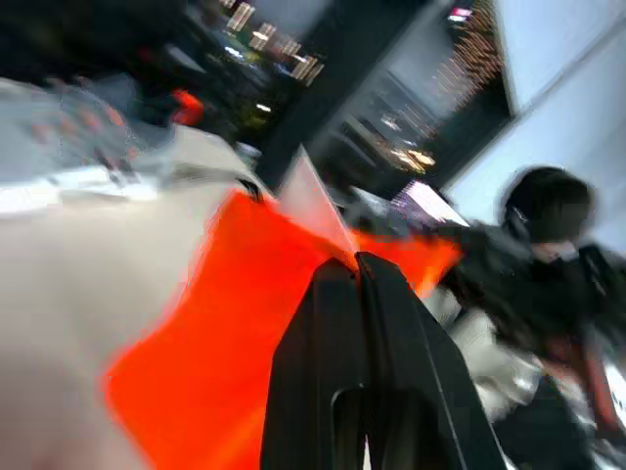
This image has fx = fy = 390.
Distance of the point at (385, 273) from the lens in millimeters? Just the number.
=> 78
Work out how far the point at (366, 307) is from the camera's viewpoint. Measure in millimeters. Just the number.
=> 72
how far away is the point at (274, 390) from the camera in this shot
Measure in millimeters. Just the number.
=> 62
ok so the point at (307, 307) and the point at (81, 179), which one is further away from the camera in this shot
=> point at (81, 179)
